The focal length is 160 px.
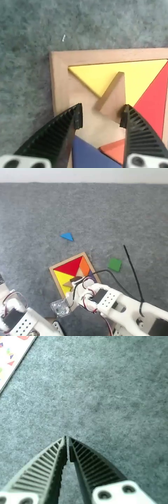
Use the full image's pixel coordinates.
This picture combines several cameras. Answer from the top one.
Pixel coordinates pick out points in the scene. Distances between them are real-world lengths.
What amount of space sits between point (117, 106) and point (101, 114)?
0.057 ft

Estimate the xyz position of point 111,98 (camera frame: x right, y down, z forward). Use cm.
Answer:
(2.2, 1.2, 13.0)

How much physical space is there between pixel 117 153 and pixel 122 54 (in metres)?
0.096

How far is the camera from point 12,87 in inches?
4.24

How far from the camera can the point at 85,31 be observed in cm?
12.2

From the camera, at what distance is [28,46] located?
0.107 m

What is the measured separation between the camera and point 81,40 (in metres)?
0.122

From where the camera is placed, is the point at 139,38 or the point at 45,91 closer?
the point at 45,91

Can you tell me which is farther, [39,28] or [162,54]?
[162,54]

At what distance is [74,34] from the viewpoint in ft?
0.388

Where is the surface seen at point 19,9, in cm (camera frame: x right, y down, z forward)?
(-4.0, -4.6, 10.0)

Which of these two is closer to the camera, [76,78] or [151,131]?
[151,131]

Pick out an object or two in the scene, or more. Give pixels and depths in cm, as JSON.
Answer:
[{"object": "tan triangle", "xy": [113, 98], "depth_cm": 13.1}]

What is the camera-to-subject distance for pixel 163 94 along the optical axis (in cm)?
16.4

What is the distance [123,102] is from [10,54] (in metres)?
0.095

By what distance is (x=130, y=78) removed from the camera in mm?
141

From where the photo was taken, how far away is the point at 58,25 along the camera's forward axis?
0.112 metres
